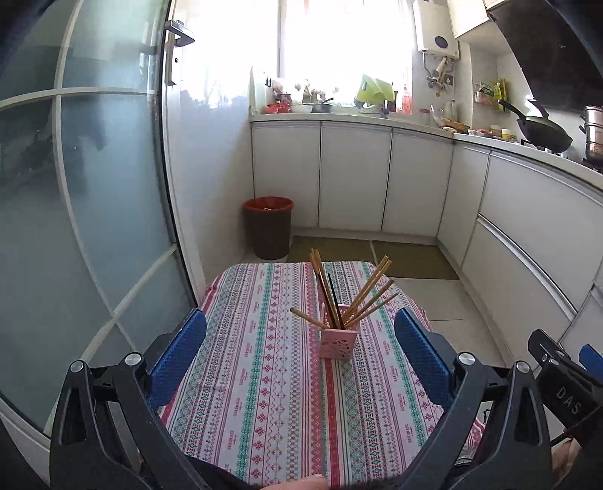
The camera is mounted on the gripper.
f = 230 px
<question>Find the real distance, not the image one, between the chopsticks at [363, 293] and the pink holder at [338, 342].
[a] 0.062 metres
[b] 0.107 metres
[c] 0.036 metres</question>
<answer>[b]</answer>
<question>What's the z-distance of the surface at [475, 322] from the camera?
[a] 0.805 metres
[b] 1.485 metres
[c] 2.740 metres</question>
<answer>[a]</answer>
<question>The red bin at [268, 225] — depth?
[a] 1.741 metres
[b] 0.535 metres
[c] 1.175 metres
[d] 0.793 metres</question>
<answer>[c]</answer>
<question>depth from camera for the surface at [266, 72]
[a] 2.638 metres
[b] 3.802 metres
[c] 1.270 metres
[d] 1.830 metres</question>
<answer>[c]</answer>
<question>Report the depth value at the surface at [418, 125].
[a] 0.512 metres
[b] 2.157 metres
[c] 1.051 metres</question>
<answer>[c]</answer>
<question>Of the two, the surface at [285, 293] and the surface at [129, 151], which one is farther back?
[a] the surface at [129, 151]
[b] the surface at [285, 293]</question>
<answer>[b]</answer>
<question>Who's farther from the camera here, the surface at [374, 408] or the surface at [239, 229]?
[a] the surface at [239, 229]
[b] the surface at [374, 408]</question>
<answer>[a]</answer>
